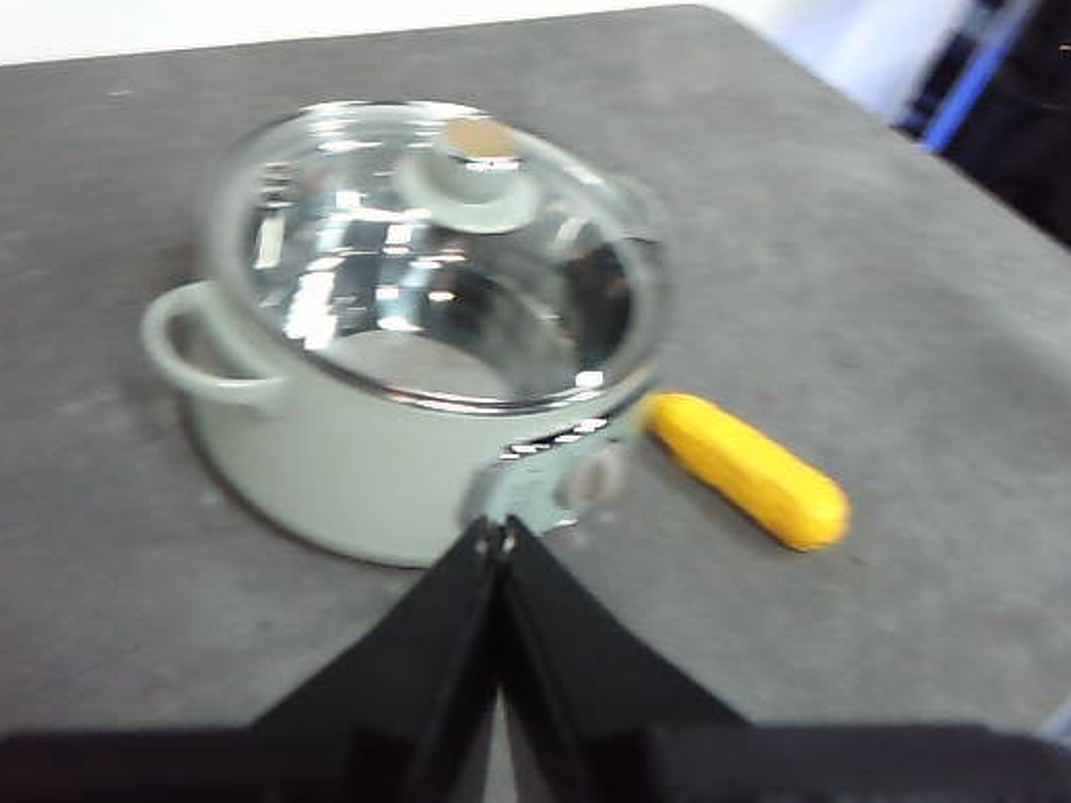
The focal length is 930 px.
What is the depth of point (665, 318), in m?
0.48
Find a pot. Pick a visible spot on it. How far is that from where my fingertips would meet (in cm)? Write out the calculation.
Where the fingertips would meet: at (495, 547), depth: about 13.3 cm
Pot: at (380, 451), depth: about 40.6 cm
Ahead = object depth - fingertip depth = 40.6 - 13.3 = 27.3 cm
Right of the fingertips: about -5.0 cm
Down from the fingertips: about 1.3 cm
Straight-line distance = sqrt(ahead^2 + right^2 + down^2) = sqrt(27.3^2 + (-5.0)^2 + 1.3^2) = 27.8 cm
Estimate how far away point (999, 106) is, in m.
1.45
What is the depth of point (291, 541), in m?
0.49
